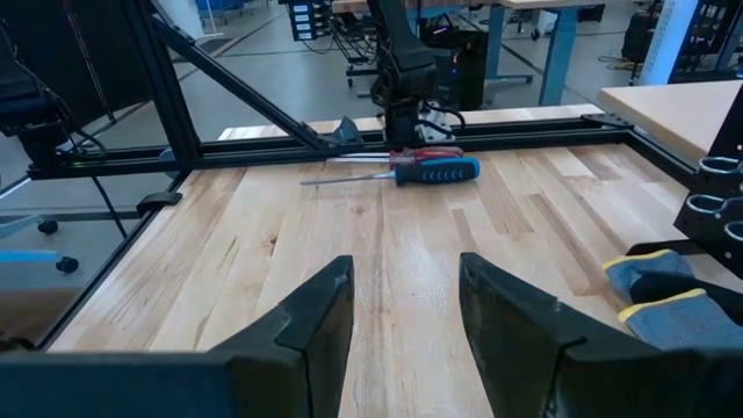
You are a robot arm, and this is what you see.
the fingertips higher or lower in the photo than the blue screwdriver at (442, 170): Lower.
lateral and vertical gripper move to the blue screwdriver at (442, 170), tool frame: 0.091 m to the right; 0.083 m down.
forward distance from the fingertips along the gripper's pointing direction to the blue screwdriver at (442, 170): 0.417 m.
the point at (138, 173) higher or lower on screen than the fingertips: Higher.
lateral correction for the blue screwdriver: 0.091 m to the right.
